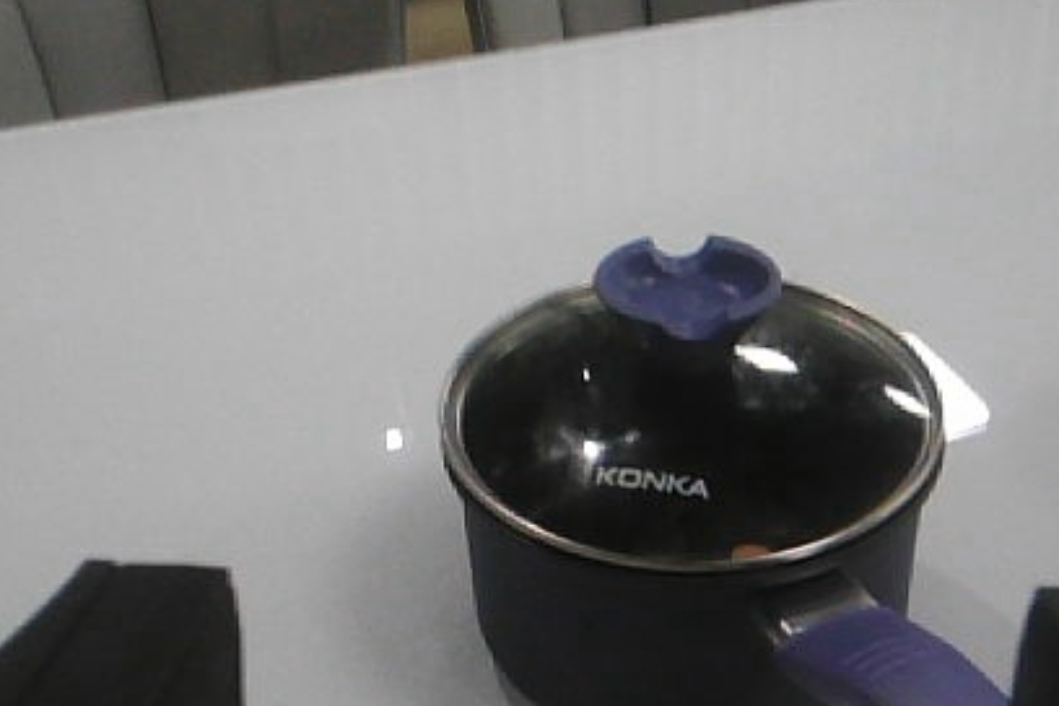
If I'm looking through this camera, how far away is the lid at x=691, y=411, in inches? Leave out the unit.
15.9

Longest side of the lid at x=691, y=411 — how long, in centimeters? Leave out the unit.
16.7

